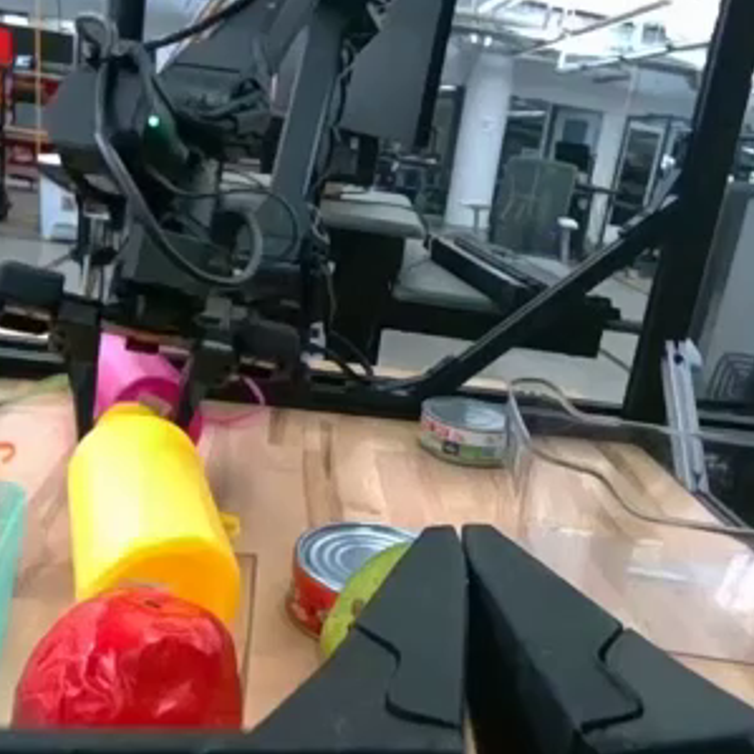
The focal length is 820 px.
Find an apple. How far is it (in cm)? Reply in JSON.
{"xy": [132, 661], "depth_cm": 27.7}
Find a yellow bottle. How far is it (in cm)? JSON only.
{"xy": [147, 528], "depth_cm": 36.6}
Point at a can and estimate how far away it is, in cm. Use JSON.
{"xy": [462, 422], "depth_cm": 71.2}
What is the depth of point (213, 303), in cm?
52.1
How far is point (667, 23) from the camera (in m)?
4.339
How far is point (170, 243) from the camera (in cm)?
47.5
